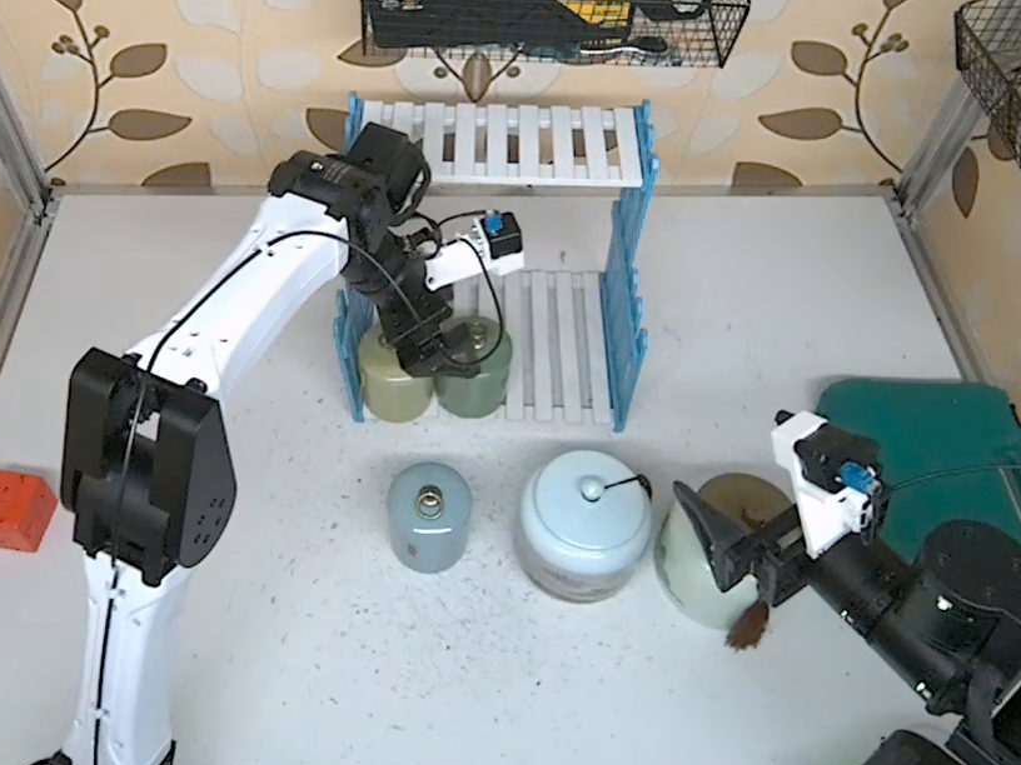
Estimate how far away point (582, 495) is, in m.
0.821
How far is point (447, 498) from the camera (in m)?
0.853
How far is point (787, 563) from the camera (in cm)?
60.4
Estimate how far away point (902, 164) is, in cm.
123.8
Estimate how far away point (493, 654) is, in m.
0.854
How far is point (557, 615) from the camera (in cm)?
87.5
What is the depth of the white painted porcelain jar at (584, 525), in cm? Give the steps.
Edges: (516, 525), (651, 525)
Physical size ≈ 12.0 cm
Size in the image = 651 - 516 = 135 px
Focal length ≈ 920 px
Depth = focal length * physical size / size in the image = 920 * 12.0 / 135 = 81.8 cm
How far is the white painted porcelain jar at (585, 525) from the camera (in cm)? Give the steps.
Edges: (585, 449), (585, 601)
Physical size ≈ 13.5 cm
Size in the image = 601 - 449 = 152 px
Depth = focal length * physical size / size in the image = 920 * 13.5 / 152 = 81.7 cm
